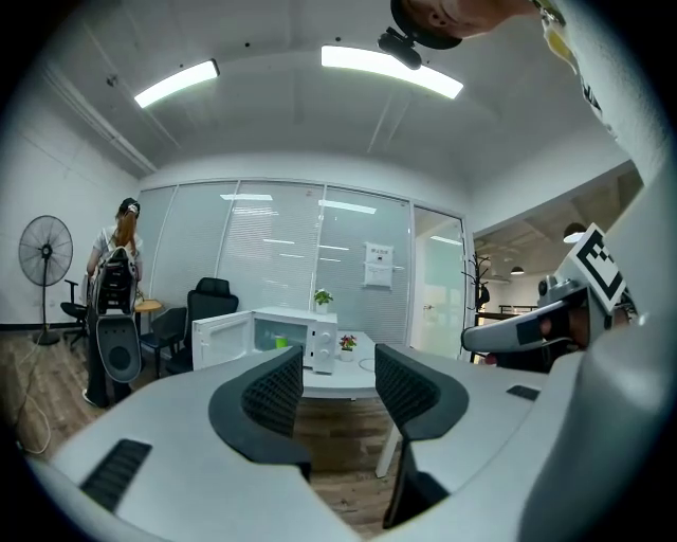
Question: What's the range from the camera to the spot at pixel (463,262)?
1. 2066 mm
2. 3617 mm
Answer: 1

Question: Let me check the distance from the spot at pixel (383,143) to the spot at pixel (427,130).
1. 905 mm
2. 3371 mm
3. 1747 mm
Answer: 1

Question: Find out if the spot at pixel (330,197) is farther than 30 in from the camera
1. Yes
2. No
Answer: 1

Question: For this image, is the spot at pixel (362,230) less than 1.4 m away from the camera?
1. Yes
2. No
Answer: 2

